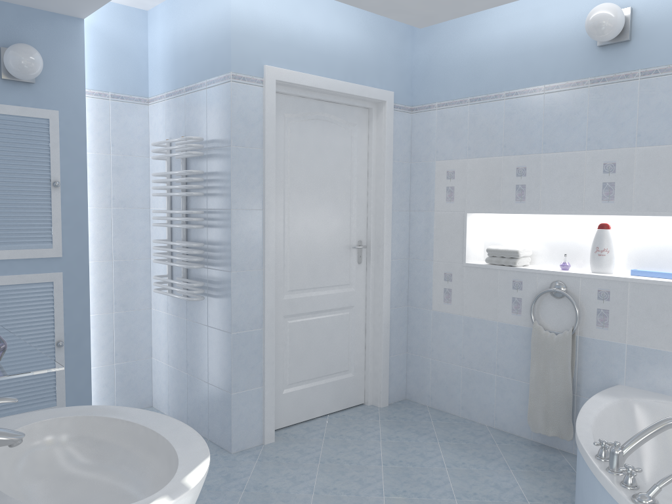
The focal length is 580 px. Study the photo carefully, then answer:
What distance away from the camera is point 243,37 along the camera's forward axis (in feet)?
10.1

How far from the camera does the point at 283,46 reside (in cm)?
324

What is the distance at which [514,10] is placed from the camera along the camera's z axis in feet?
11.1

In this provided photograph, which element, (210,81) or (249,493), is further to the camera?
(210,81)

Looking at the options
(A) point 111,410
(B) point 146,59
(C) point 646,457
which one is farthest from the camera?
(B) point 146,59

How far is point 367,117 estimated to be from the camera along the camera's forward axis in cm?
387

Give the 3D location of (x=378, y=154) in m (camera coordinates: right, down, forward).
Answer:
(0.29, -0.65, 3.86)

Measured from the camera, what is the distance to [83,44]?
10.8 ft

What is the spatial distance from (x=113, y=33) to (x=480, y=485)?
3333 millimetres

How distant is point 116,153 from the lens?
3.66 meters

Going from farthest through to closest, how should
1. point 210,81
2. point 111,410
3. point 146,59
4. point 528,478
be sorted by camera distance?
point 146,59, point 210,81, point 528,478, point 111,410

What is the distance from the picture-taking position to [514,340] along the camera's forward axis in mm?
3475

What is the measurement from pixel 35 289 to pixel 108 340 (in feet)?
2.09

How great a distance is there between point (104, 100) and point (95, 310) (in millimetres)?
1297

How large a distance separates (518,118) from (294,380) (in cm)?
206

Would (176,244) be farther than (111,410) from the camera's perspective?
Yes

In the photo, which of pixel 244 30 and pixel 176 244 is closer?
pixel 244 30

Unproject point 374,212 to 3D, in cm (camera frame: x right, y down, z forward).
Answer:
(26, -26, 391)

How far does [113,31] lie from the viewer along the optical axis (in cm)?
360

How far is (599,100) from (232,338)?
2309 millimetres

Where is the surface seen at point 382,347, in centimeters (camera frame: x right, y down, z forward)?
(32, 64, 392)

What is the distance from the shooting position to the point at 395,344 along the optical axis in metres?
4.03

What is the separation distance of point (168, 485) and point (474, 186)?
9.70 feet
